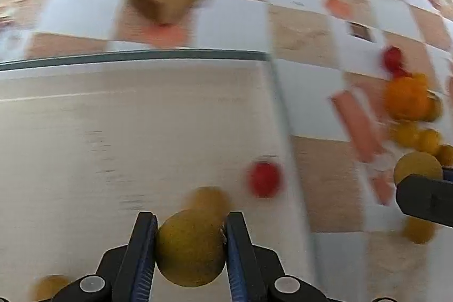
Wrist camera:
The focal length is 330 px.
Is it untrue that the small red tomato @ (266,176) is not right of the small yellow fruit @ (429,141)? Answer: no
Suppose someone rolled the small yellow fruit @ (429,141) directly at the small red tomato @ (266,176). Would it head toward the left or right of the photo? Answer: left
